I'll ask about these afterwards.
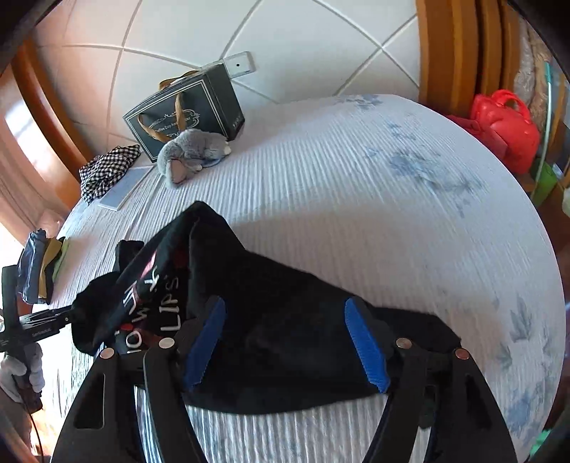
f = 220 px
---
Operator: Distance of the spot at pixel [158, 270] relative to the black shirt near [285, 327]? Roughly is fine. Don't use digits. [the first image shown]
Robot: Fifteen centimetres
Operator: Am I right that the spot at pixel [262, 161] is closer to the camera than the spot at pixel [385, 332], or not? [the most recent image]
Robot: Nope
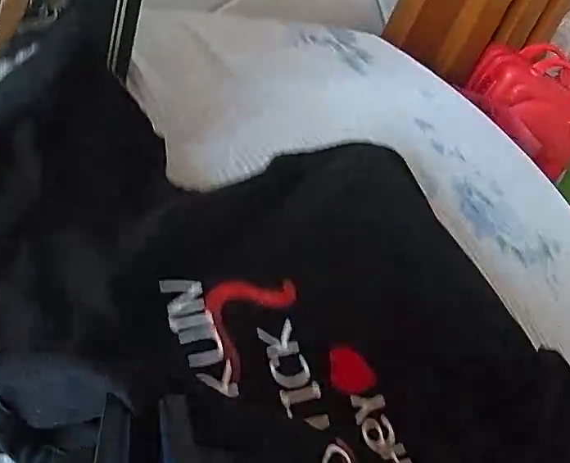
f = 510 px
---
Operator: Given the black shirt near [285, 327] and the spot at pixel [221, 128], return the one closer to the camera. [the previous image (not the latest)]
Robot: The black shirt near [285, 327]
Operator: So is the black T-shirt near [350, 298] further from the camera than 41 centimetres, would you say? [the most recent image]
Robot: Nope
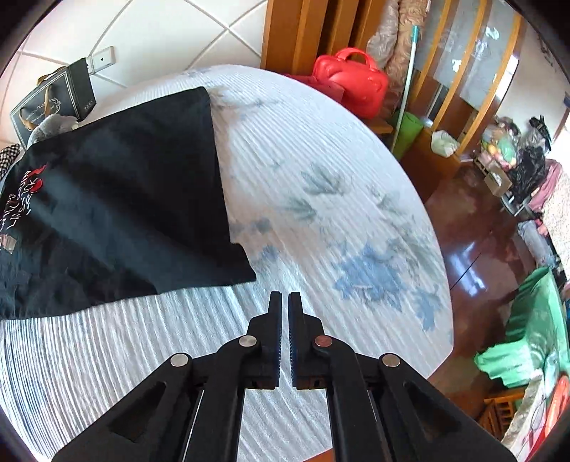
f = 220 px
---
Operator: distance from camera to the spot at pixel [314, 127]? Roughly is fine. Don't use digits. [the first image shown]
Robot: Forty-one centimetres
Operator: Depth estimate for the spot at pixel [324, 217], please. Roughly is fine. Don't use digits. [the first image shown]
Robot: Twenty-seven centimetres
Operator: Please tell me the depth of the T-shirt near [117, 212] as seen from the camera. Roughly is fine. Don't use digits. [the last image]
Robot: Seventeen centimetres
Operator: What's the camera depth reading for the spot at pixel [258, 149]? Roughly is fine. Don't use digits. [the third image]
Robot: Twenty-six centimetres
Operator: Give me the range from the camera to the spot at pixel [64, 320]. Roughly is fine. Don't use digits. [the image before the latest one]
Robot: Twenty-two centimetres
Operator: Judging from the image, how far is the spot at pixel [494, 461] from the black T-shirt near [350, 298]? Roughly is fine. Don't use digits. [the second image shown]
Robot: Fourteen centimetres
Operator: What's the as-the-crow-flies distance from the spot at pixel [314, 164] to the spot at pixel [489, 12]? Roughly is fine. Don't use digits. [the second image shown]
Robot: Seventy centimetres
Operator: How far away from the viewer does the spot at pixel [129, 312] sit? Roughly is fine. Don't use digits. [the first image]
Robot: Twenty centimetres
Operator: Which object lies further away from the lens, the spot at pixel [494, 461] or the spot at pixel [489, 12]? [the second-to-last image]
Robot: The spot at pixel [489, 12]
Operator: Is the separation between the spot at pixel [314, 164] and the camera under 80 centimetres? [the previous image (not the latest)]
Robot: Yep
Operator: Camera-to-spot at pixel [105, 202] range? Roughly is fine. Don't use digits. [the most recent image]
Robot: Seventeen centimetres
